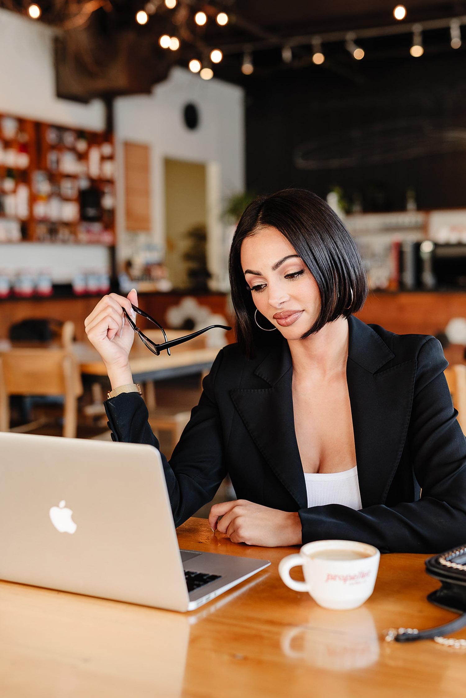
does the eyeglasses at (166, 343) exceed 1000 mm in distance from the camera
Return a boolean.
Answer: true
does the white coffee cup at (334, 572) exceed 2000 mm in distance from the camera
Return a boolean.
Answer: false
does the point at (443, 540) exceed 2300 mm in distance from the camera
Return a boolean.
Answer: false
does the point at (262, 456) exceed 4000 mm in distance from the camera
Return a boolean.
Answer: false
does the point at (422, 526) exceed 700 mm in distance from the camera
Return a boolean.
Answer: true
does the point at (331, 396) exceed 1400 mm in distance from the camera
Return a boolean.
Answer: true
